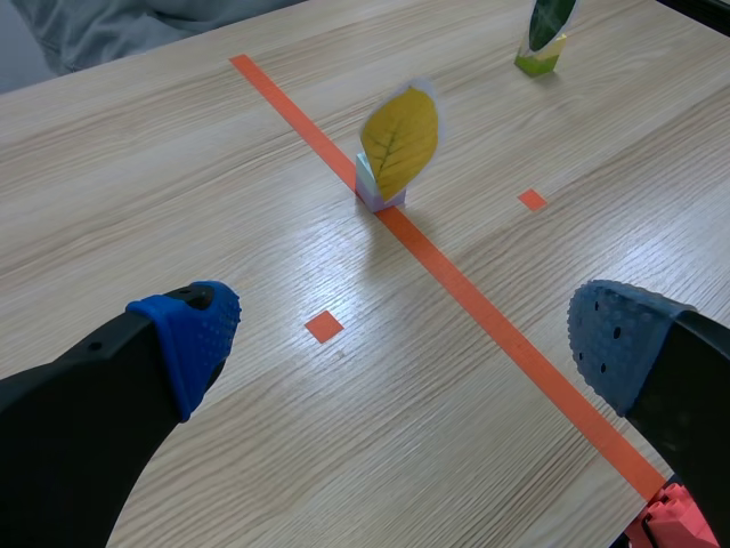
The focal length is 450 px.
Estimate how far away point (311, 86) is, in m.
0.454
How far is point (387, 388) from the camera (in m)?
0.296
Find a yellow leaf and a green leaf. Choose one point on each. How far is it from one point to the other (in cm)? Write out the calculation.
Yellow leaf: at (399, 139), depth ≈ 31.3 cm
Green leaf: at (548, 21), depth ≈ 44.9 cm
Difference in the image plane ≈ 23.0 cm
Depth difference = 44.9 - 31.3 = 13.6 cm
Straight-line distance = √(difference in the image plane² + depth difference²) = √(23.0² + 13.6²) = 26.7 cm
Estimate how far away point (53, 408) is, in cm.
6.3
